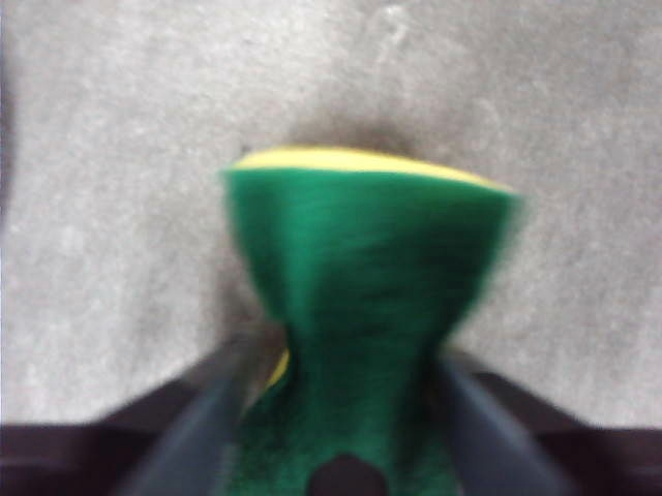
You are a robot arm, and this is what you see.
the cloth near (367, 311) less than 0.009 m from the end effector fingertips no
